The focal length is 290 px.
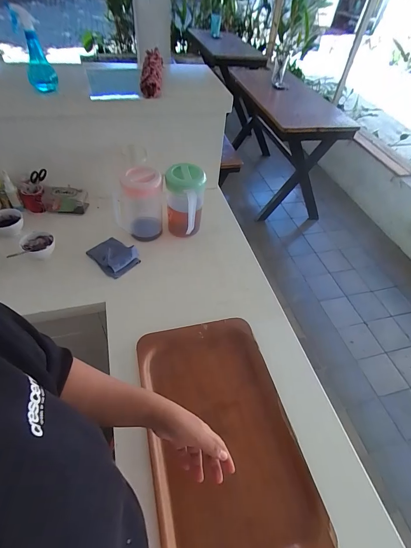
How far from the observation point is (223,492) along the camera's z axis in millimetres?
587

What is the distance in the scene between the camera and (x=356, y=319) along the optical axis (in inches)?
76.60

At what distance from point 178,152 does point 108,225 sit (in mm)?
393

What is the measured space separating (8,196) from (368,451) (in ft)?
6.229

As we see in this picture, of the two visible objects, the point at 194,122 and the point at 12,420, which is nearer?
the point at 12,420

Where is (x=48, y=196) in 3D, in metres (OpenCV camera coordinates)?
(-0.565, -0.280, 1.063)

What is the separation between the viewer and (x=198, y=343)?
78.1 centimetres

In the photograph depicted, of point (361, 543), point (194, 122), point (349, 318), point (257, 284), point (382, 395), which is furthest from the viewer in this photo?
point (349, 318)

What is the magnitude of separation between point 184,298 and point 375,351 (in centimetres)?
142.8

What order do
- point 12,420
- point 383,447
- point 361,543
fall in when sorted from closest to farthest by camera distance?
point 12,420 → point 361,543 → point 383,447

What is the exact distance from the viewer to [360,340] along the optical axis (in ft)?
6.007

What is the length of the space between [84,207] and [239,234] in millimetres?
586

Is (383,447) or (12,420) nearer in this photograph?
(12,420)

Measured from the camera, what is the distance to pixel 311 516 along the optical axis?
545 mm

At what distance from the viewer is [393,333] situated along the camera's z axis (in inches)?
75.17

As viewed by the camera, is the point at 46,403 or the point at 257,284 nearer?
the point at 46,403

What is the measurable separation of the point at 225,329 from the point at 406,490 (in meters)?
1.264

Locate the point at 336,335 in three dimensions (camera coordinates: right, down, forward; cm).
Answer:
(79.5, 37.2, 179.3)

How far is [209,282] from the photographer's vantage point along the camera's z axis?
95.9 cm

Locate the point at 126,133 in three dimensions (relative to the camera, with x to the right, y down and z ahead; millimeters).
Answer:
(-265, -473, 991)

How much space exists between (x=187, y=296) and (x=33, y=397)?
72.3cm

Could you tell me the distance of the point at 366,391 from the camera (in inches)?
62.08

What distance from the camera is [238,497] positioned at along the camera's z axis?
22.79 inches
